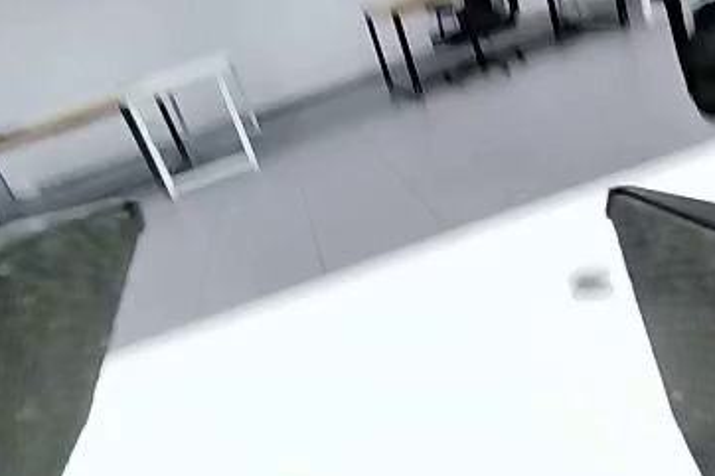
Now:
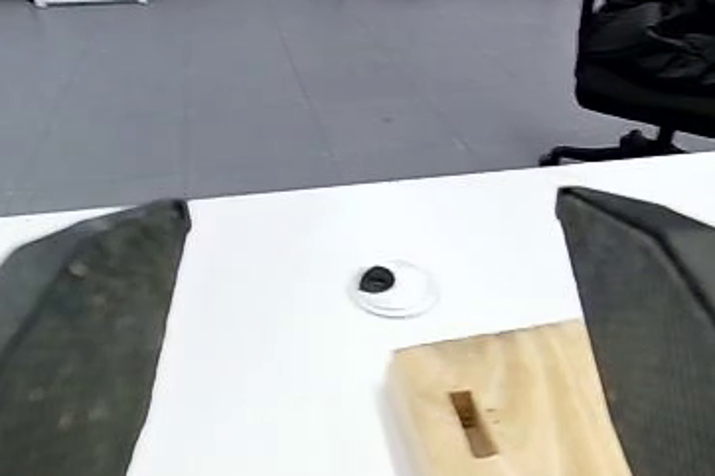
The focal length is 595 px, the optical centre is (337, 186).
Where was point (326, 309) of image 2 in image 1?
[545, 333]
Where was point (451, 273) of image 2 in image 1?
hidden
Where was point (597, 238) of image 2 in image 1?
on the gripper
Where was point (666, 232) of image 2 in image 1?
on the gripper
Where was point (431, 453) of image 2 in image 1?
out of view
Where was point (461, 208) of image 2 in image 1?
hidden
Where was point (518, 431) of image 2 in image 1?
out of view
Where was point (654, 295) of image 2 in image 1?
on the gripper
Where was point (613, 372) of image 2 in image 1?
on the gripper
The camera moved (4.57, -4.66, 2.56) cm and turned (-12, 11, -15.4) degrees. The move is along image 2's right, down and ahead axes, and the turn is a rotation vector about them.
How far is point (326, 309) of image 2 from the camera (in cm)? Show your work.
Match in image 1: (545, 333)
Lens distortion: small
With the camera's turn undone = (545, 333) rotated by (12, -11, 15.4) degrees = (393, 234)
Parallax in y = 234 - 309 = -75 px
Pixels from centre = 234 - 186 = 48 px
Depth = (focal length * move down - pixels from centre * move ahead) / parallax = (595 * (-4.66) - 48 * 2.56) / (-75) = (-2772.7 - 122.88) / (-75) = -2895.58 / (-75) = 38.6 cm
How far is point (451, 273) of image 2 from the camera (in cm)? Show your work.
Match in image 1: hidden, so can't triangulate
Depth ~ 42.0 cm
